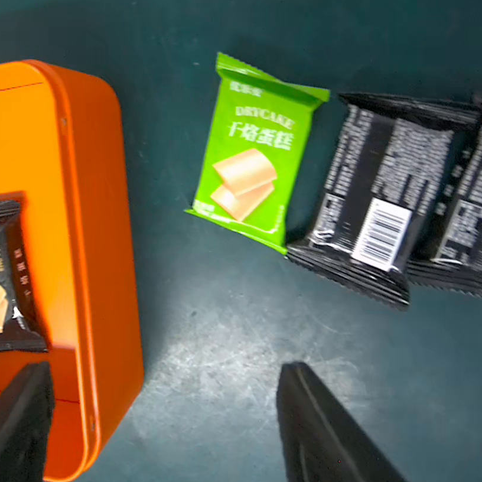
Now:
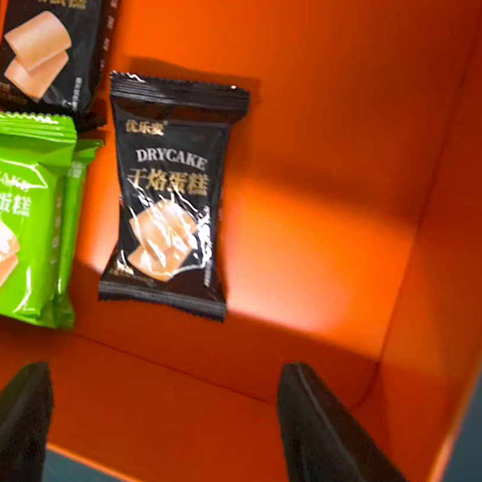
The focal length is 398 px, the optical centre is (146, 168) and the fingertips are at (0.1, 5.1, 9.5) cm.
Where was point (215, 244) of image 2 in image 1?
[24, 300]
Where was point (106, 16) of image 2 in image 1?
out of view
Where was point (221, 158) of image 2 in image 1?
[8, 245]
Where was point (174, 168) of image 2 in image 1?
out of view
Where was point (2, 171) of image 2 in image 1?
out of view
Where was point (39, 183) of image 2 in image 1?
out of view
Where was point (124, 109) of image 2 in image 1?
out of view
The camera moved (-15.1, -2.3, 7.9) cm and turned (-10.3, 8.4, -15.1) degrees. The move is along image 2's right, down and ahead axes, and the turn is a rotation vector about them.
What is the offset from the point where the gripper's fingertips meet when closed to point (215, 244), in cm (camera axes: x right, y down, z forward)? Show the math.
In image 1: (24, 300)
Lens distortion: small
With the camera's turn undone = (24, 300) rotated by (10.3, -8.4, 15.1) degrees = (-59, 186)
Shift in x = -59 - 215 = -274 px
Pixels from centre = -59 - 146 = -205 px
Depth = (focal length * move right - pixels from centre * move ahead) / shift = (398 * (-15.1) - (-205) * 7.9) / (-274) = (-6009.8 - (-1619.5)) / (-274) = -4390.3 / (-274) = 16.0 cm
Right of the camera ≈ 2.8 cm
Down from the camera ≈ 2.8 cm
Offset = (right, down, depth) - fingertips = (2.8, 2.8, 16.0) - (0.1, 5.1, 9.5) = (2.7, -2.3, 6.5) cm
Would the fingertips close on that exact spot? no
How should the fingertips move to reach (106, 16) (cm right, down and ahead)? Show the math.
In image 1: out of view, so can't triangulate
Depth ≈ 15.8 cm
Right of the camera ≈ -1.6 cm
Down from the camera ≈ -5.6 cm
Offset = (right, down, depth) - fingertips = (-1.6, -5.6, 15.8) - (0.1, 5.1, 9.5) = (-1.7, -10.7, 6.3) cm
Would the fingertips close on that exact spot? no
